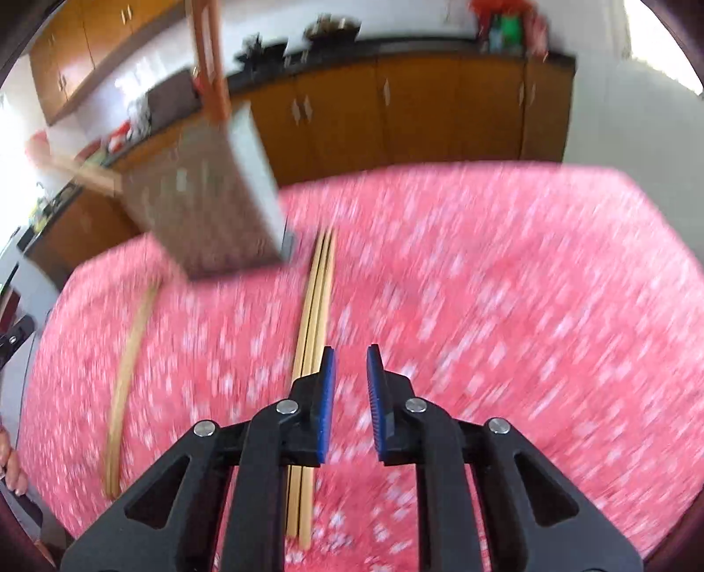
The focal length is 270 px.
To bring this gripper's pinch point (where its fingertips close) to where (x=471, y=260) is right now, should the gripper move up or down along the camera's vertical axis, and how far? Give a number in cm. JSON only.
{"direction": "up", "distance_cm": 6.0}

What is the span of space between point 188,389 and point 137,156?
1743 mm

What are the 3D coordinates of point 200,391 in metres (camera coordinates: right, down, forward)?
(-0.125, 0.087, 0.188)

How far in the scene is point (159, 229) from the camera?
21.2 centimetres

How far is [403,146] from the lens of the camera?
128.6 centimetres

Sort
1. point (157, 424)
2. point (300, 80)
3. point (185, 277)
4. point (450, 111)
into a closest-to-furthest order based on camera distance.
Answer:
point (157, 424), point (185, 277), point (300, 80), point (450, 111)

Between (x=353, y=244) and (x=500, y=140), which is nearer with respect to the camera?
(x=353, y=244)

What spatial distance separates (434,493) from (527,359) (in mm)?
157

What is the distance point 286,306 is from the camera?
23.1 centimetres

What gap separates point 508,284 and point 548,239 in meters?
0.09

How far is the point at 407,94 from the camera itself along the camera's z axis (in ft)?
3.47

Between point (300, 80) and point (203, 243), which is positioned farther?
point (300, 80)

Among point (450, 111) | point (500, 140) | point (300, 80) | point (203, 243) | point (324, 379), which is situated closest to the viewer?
point (324, 379)

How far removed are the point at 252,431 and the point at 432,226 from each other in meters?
0.25

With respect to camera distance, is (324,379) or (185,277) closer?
(324,379)

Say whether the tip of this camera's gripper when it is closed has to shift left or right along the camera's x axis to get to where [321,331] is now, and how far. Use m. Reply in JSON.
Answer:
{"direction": "left", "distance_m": 0.024}

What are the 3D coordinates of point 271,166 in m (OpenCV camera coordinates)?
(-0.437, -0.650, 1.339)

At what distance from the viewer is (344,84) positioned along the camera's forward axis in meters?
1.02

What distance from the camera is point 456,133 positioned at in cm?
121.1

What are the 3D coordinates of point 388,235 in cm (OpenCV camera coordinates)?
(3.7, -5.1, 26.7)

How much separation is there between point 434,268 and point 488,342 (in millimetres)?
83

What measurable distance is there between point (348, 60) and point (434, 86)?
42.8cm

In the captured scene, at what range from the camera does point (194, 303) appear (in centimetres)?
25.4

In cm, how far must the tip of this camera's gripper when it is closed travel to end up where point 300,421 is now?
5.8

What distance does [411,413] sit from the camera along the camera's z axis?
0.07m

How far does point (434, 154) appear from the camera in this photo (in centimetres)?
131.7

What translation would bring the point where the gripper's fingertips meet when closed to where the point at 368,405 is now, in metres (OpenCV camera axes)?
(0.010, 0.041, 0.036)
